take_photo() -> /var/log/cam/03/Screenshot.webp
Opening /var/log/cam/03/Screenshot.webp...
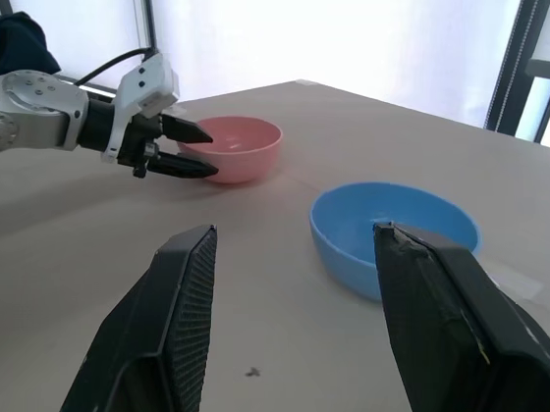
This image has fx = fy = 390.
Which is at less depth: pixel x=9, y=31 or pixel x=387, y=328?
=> Pixel x=387, y=328.
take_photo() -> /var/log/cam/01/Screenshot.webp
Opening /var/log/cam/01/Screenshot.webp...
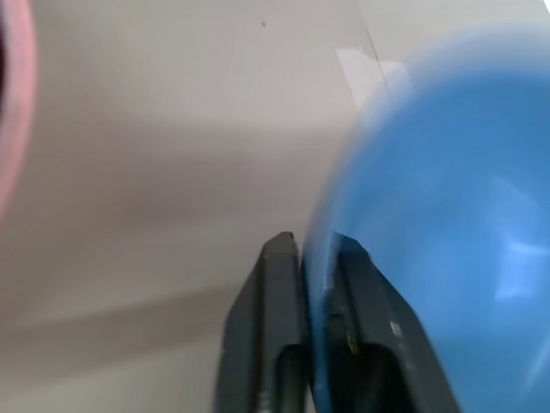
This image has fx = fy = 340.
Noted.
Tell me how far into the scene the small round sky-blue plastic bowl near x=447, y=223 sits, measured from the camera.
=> 12.6 centimeters.
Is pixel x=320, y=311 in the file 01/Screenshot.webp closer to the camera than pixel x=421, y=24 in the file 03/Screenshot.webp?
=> Yes.
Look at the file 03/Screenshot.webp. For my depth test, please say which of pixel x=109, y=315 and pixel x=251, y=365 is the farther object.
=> Pixel x=251, y=365.
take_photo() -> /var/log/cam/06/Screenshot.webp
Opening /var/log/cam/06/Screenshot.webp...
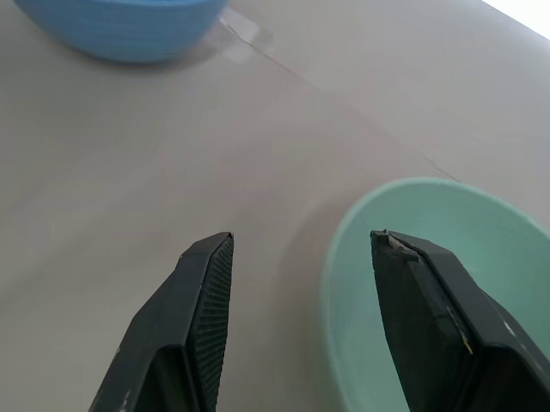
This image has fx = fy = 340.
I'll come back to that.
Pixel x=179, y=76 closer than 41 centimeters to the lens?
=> Yes.
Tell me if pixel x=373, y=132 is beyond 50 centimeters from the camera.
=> No.
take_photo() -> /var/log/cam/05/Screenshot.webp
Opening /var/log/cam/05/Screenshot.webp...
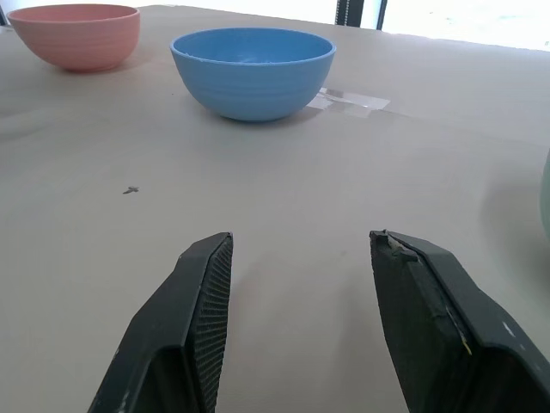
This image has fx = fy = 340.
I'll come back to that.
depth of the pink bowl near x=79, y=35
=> 33.4 centimeters.
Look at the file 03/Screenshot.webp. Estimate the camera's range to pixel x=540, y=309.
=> 30.2 centimeters.
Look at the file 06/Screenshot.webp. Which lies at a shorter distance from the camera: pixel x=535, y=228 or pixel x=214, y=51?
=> Pixel x=535, y=228.
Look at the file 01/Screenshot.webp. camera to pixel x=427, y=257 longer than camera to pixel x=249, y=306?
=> Yes.
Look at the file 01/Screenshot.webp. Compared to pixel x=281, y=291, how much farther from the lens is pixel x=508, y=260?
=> 6.7 centimeters.
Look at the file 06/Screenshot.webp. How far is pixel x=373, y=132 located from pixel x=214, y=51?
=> 13.3 centimeters.
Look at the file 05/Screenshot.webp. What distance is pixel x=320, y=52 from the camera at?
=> 29.4 centimeters.
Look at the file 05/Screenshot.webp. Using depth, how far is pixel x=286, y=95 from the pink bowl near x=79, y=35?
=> 23.9 centimeters.
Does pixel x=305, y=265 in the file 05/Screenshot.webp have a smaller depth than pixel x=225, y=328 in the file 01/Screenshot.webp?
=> No.
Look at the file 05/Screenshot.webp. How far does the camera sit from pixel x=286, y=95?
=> 24.2 centimeters.
